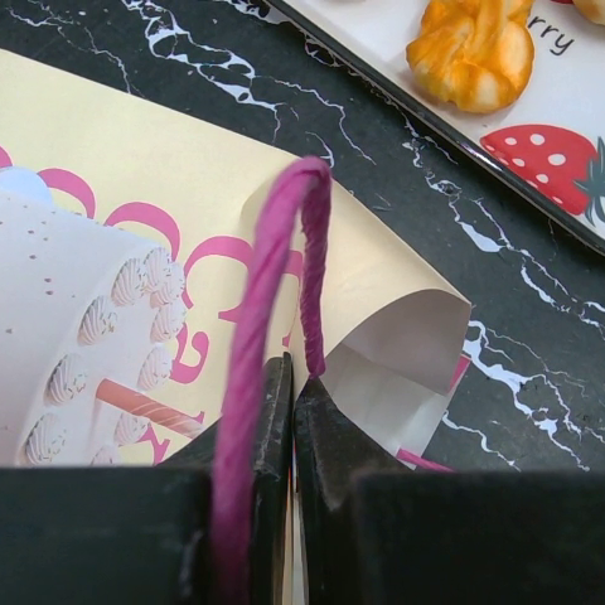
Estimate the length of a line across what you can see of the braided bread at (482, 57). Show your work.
Real size ≈ 7.2 cm
Endpoints: (406, 57), (532, 57)
Size in the image = 532 - 406 = 126 px
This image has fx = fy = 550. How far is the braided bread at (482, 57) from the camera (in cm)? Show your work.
Distance from the camera = focal length · real size / size in the image = 550 · 7.2 / 126 = 31.4 cm
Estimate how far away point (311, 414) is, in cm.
10.3
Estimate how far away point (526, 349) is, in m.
0.30
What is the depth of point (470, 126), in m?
0.32
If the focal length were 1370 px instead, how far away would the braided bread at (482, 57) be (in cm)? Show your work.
Distance from the camera = focal length · real size / size in the image = 1370 · 7.2 / 126 = 78.3 cm
